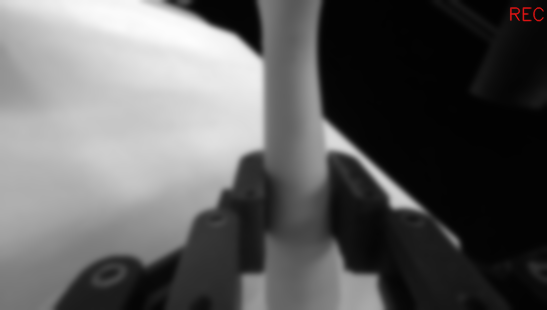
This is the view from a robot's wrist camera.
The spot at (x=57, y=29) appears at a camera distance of 208 millimeters.
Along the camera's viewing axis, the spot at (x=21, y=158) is 123 millimeters out.
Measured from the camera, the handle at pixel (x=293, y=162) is 88 millimeters away.
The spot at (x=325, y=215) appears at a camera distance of 90 millimeters.
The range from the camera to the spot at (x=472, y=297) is 46 millimeters.
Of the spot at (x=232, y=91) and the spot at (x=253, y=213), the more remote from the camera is the spot at (x=232, y=91).
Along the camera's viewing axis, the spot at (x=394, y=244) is 64 millimeters out.
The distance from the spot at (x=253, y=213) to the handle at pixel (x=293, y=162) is 22 millimeters.
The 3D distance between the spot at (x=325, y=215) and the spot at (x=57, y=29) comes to 242 millimeters.
